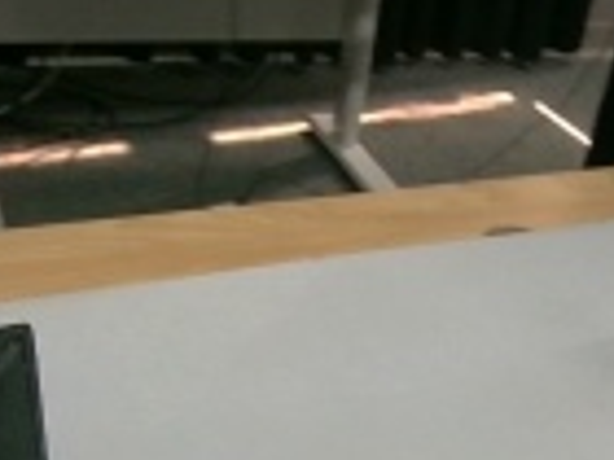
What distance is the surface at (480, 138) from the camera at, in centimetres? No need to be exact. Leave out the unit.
227
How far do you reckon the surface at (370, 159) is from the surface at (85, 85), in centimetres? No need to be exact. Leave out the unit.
67
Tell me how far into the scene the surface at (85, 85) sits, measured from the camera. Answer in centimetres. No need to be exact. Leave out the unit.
222
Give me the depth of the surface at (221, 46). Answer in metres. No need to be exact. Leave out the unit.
2.41
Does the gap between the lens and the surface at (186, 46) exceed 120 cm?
yes
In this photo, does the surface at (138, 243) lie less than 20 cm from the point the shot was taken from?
no
